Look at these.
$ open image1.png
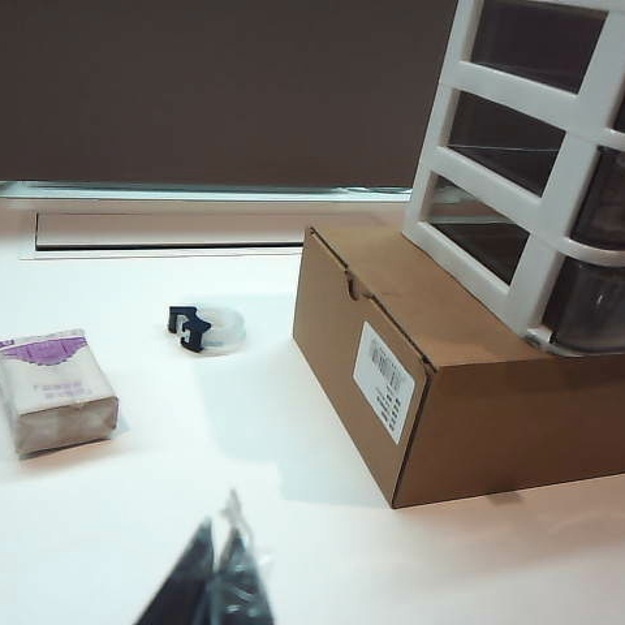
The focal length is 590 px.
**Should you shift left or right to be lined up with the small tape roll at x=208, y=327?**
left

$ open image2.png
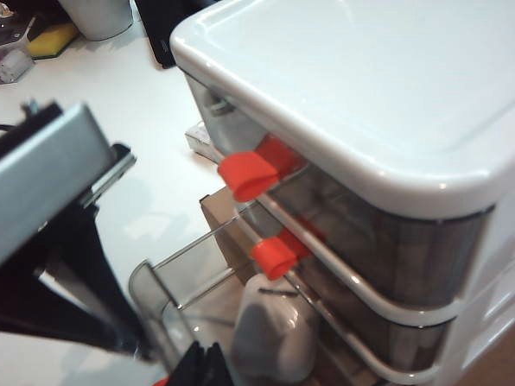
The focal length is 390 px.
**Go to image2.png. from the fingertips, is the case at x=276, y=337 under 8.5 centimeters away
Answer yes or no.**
no

